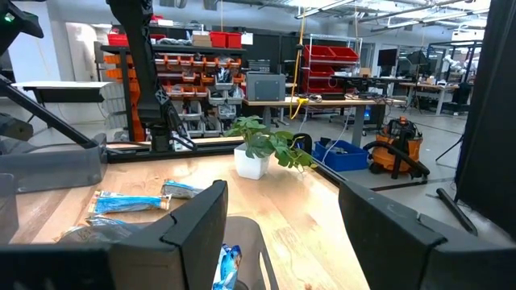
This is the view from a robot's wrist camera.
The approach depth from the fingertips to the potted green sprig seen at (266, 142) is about 395 millimetres.
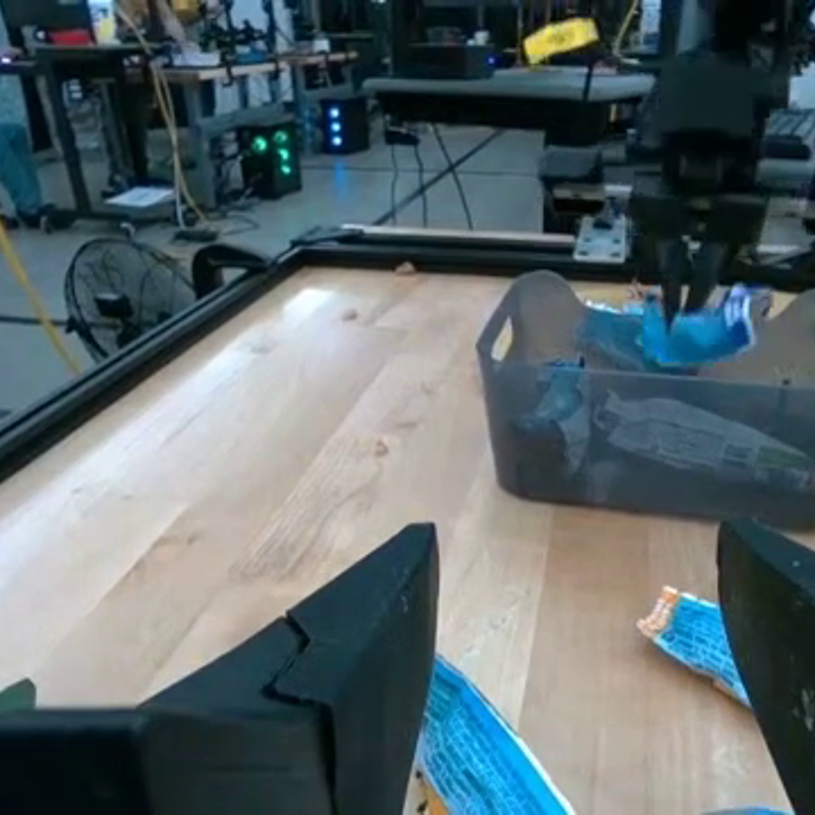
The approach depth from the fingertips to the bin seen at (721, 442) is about 226 millimetres.
